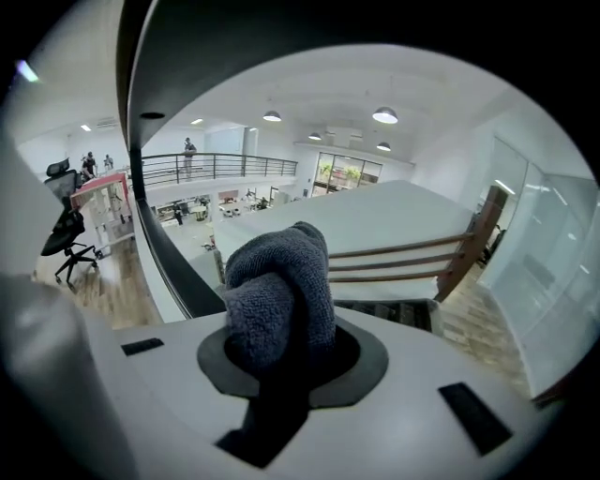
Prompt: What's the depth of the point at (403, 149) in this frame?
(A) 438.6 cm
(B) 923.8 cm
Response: A

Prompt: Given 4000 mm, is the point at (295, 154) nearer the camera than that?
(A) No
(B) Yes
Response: A

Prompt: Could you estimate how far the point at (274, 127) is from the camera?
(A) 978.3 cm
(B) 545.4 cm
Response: B

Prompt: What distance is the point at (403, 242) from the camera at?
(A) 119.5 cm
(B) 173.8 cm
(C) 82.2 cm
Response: A

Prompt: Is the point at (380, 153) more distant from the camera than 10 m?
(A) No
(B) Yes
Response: A

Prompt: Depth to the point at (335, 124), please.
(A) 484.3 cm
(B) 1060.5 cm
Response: A

